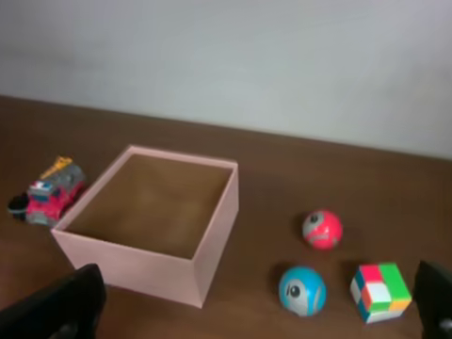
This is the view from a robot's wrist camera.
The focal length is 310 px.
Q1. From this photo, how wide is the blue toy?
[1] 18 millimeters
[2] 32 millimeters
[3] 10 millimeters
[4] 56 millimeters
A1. [4]

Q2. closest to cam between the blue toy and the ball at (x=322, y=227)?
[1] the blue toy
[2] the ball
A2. [1]

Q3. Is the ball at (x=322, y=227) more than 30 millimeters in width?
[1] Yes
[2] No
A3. [1]

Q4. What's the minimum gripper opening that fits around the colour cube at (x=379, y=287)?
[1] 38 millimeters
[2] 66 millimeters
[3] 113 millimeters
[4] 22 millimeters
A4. [2]

